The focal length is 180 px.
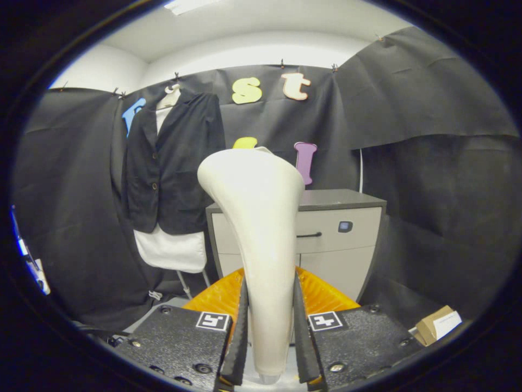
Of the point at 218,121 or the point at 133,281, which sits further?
the point at 133,281

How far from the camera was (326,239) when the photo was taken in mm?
503

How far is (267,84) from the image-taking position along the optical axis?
97.1 cm

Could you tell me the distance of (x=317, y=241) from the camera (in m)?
0.508

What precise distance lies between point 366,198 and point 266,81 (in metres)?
1.054

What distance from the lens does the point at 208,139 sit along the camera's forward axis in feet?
1.928

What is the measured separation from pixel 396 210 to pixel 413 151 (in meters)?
0.367

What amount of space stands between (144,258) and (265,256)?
2.436 feet

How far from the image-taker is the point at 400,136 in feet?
1.797

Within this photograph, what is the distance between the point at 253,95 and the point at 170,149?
0.736 meters

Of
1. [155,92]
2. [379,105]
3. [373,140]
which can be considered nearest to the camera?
[379,105]

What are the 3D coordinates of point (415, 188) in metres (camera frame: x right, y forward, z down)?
(0.700, 0.586, -0.052)

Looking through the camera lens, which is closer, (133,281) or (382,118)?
(382,118)

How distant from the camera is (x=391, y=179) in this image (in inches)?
29.68

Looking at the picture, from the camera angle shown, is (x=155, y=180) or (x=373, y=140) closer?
(x=155, y=180)

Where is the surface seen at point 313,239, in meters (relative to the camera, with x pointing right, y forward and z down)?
(0.157, 0.507, 0.147)

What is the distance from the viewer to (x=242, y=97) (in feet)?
3.225

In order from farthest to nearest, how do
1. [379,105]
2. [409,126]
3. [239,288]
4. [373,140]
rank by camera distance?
1. [373,140]
2. [379,105]
3. [409,126]
4. [239,288]

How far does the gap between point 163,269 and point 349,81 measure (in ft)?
7.160

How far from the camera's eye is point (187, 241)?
1.926ft

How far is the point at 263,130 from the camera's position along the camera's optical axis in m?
1.005

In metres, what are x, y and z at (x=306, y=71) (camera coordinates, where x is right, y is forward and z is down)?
(0.304, 0.945, -1.034)

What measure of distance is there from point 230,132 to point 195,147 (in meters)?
0.504
